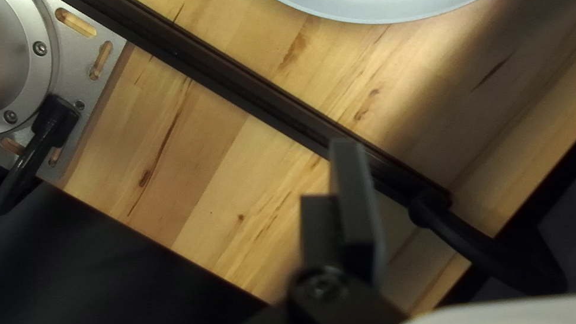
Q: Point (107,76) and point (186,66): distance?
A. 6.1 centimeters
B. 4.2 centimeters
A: A.
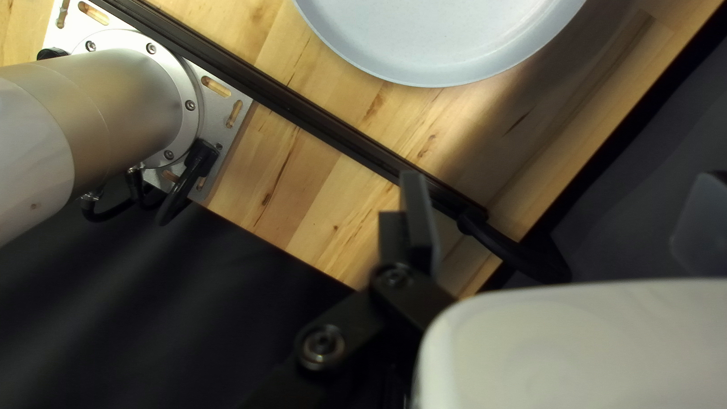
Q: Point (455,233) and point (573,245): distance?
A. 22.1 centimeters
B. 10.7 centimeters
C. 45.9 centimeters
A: B.
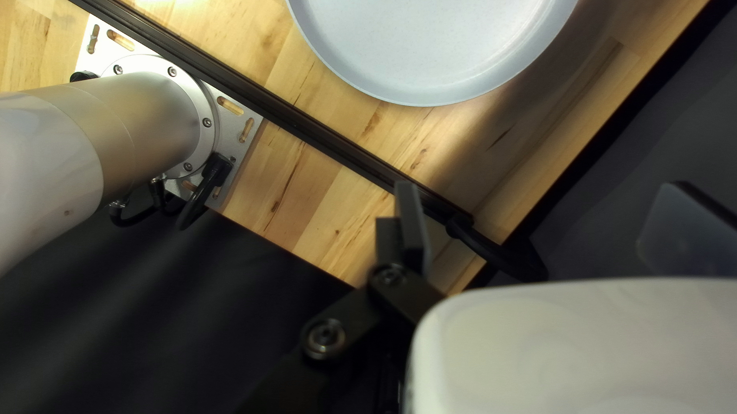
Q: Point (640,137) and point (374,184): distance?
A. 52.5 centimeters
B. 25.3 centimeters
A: B.
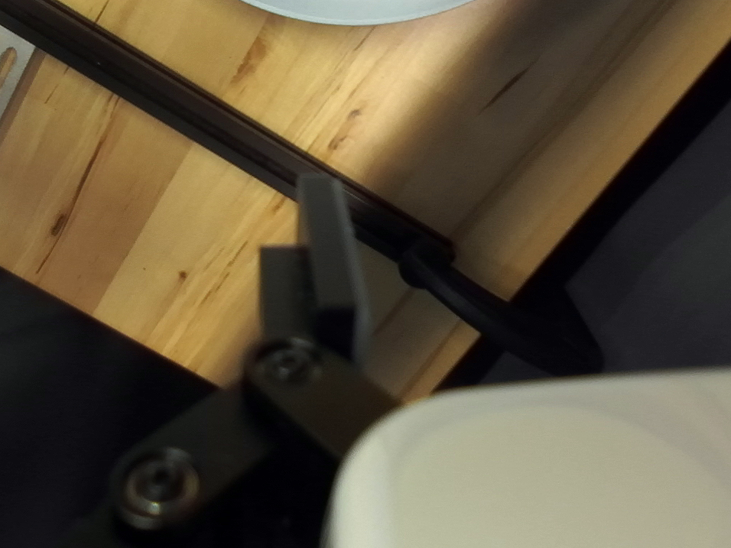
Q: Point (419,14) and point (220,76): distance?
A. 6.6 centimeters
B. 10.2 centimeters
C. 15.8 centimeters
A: B.
